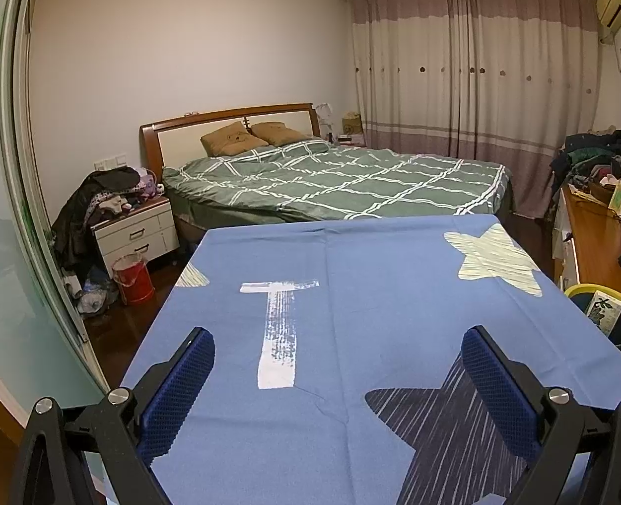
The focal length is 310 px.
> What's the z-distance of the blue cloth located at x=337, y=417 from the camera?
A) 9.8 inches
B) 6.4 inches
A) 9.8 inches
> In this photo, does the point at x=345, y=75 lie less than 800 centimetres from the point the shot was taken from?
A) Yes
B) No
A) Yes
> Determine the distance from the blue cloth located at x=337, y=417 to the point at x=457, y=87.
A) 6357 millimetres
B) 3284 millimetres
B) 3284 millimetres
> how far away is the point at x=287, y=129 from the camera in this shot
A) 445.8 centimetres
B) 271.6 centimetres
B) 271.6 centimetres
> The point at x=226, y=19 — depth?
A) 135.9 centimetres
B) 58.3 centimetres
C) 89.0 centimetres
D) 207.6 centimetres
D) 207.6 centimetres
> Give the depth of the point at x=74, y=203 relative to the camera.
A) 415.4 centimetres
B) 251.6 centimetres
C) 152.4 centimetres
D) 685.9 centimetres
C) 152.4 centimetres
